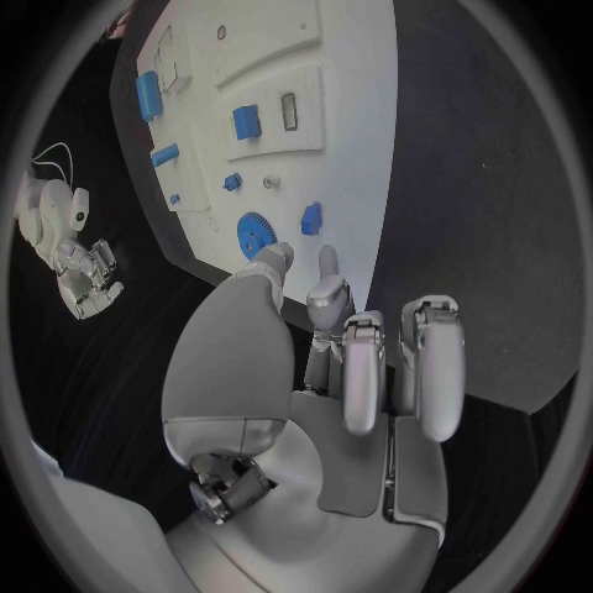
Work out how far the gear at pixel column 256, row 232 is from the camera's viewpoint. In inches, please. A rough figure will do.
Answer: 8
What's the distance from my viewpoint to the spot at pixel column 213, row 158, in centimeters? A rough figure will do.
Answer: 17
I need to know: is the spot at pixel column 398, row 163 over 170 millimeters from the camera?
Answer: no
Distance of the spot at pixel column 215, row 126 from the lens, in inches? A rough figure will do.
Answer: 5
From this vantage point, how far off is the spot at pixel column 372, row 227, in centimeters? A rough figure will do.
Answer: 14
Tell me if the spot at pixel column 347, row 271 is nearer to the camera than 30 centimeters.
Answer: yes
